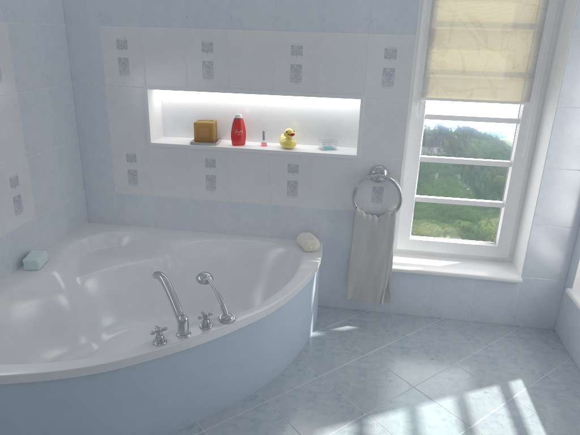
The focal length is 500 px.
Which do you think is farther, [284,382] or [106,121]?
[106,121]

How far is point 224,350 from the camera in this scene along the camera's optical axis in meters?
2.24

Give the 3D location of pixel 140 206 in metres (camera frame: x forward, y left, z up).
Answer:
(3.21, 0.95, 0.07)

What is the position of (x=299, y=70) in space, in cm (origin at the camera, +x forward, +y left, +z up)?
(278, -5, 81)

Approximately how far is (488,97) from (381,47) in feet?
2.28

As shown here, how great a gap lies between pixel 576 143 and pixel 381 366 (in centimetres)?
159

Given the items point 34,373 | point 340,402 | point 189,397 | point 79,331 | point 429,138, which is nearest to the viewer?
point 34,373

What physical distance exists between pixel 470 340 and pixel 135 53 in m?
2.56

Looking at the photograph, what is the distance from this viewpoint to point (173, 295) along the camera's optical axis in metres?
2.14

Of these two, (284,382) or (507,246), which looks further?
(507,246)

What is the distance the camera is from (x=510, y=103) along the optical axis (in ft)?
9.31

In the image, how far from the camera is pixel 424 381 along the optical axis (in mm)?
2579

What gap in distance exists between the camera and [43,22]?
270 centimetres

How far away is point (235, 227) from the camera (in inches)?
125

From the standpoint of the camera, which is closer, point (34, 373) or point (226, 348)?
point (34, 373)

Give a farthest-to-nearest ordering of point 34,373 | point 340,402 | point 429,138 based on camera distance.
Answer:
point 429,138 → point 340,402 → point 34,373

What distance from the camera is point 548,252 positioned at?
2917 mm

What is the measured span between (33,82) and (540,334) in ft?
10.5

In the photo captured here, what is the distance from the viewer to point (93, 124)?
10.1 feet

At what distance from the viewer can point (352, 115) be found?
9.87ft

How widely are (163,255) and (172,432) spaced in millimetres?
1134

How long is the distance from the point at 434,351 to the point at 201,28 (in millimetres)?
2223

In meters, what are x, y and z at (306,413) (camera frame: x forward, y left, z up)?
(2.34, -0.08, -0.91)
